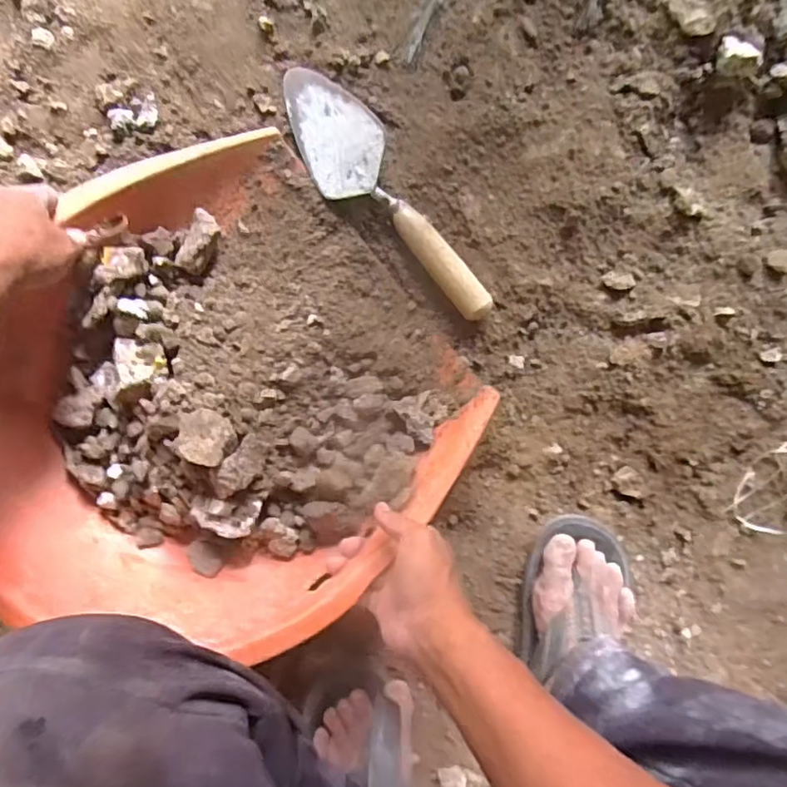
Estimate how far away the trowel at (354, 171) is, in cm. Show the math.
Endpoints: (304, 67), (465, 319)
True size ≈ 29.2 cm
Size in pixels = √((465 - 304)² + (319 - 67)²) = 299 px
Focal length ≈ 590 px
Depth = focal length · true size / size in pixels = 590 · 29.2 / 299 = 57.6 cm
